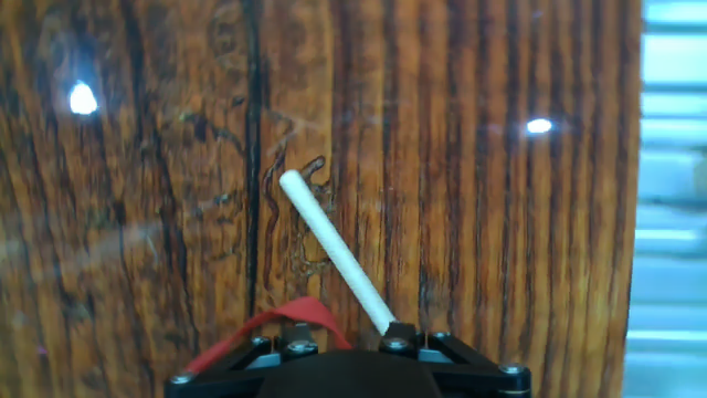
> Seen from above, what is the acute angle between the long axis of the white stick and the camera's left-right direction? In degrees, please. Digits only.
58
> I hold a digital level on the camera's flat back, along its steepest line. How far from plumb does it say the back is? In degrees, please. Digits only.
78
